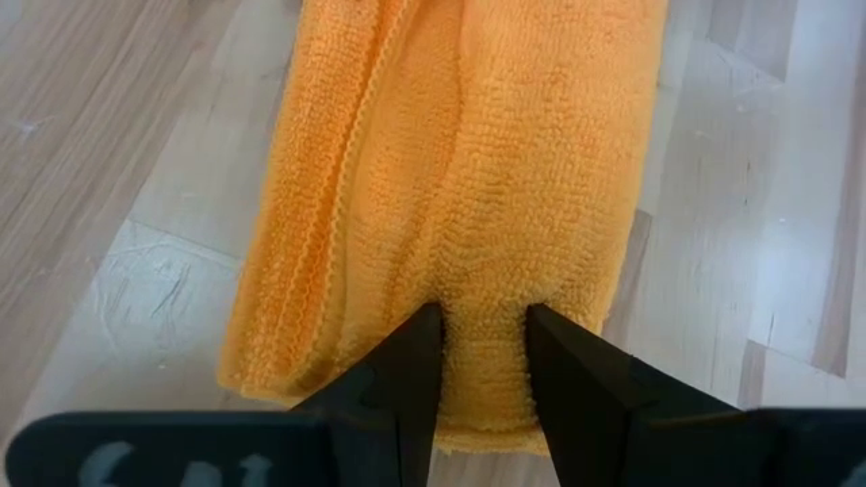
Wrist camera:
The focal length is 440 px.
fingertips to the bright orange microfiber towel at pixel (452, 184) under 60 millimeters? yes
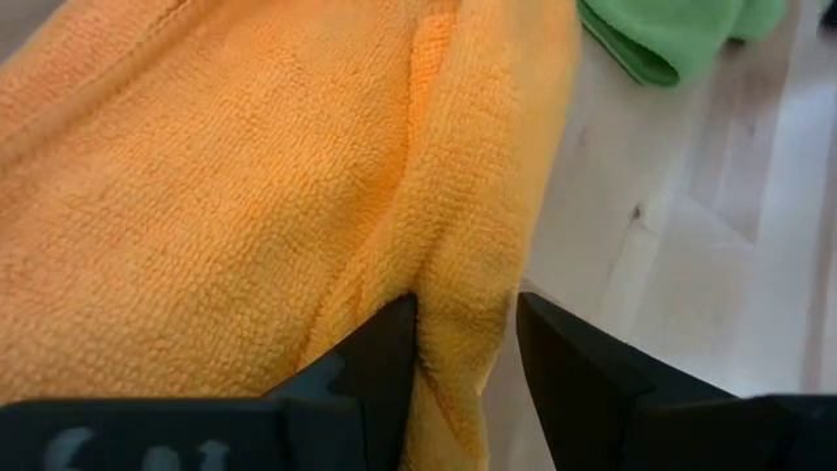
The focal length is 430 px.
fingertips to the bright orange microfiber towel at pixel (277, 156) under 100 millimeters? yes
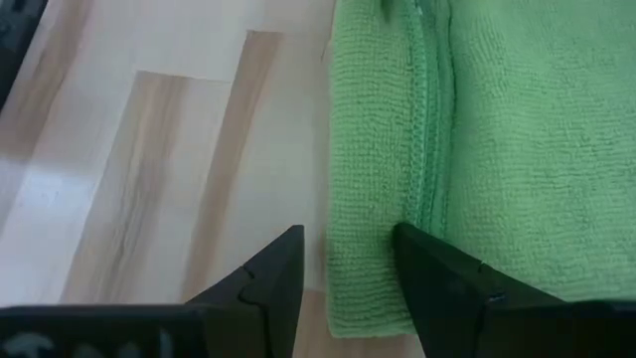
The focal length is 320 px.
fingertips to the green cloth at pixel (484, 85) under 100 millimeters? yes
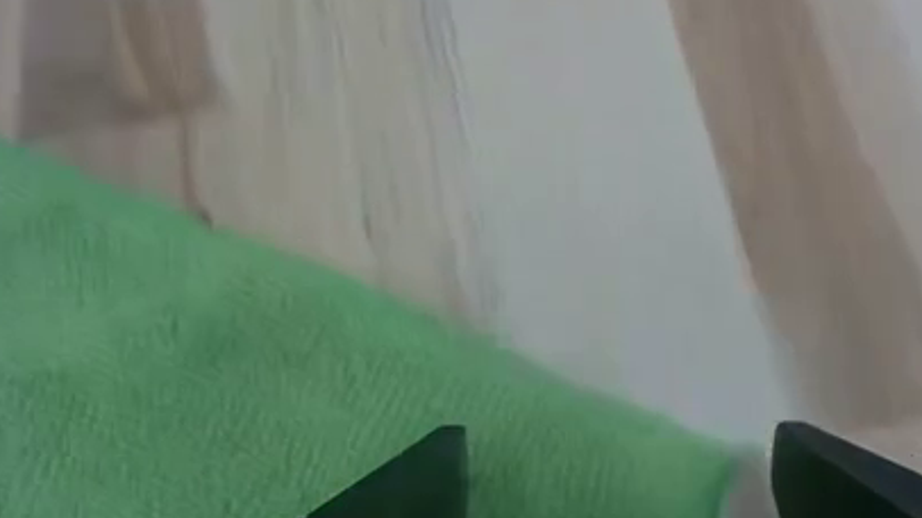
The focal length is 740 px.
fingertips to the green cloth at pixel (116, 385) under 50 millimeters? no
